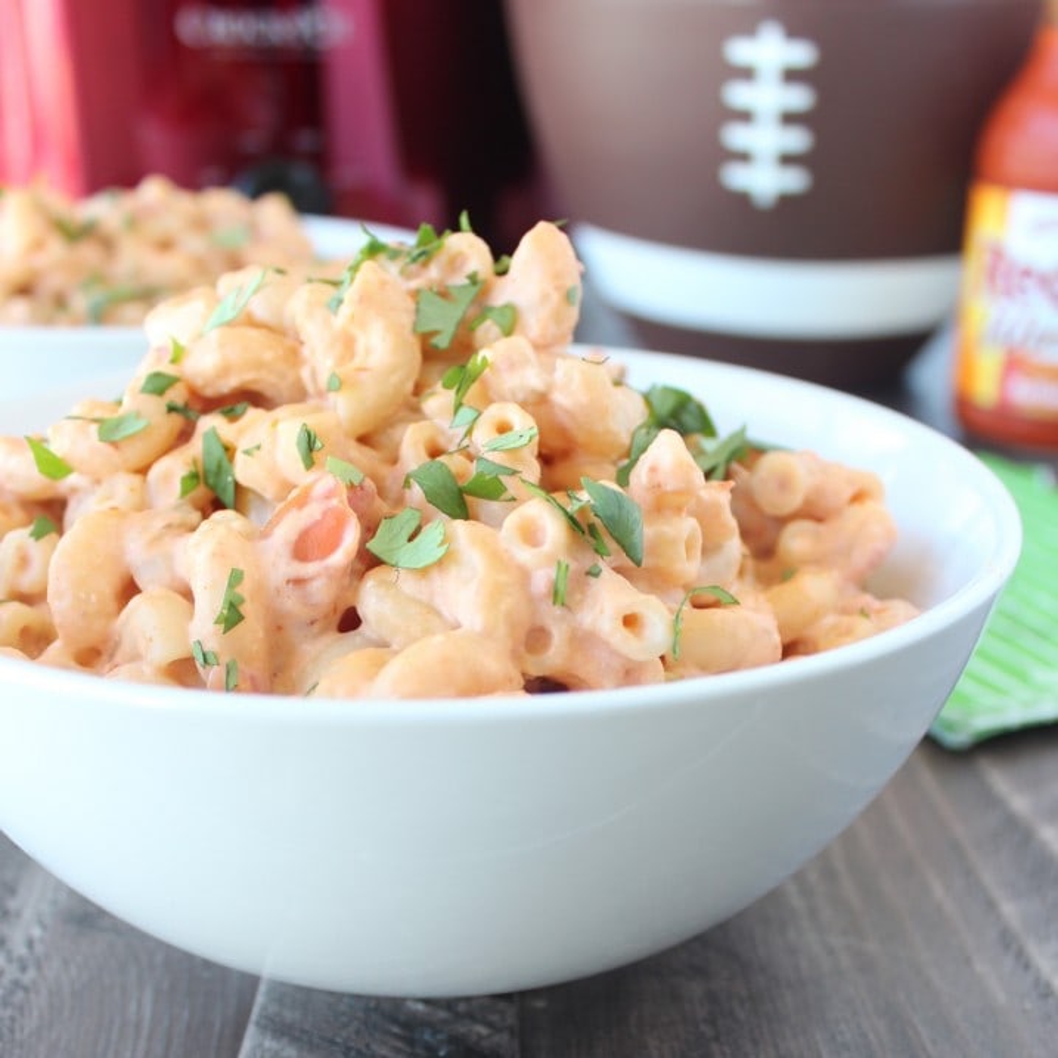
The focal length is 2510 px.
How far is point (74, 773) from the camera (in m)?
0.325
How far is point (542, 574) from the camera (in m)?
0.348
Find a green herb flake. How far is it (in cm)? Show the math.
Position in the image: (619, 518)
Edges: (590, 478), (642, 562)
Size in the image = sqrt((642 - 590)^2 + (562 - 478)^2) = 99 px
Actual size ≈ 1.4 cm
Depth = focal length * actual size / size in the image = 2510 * 1.4 / 99 = 35.5 cm
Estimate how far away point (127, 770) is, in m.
0.320
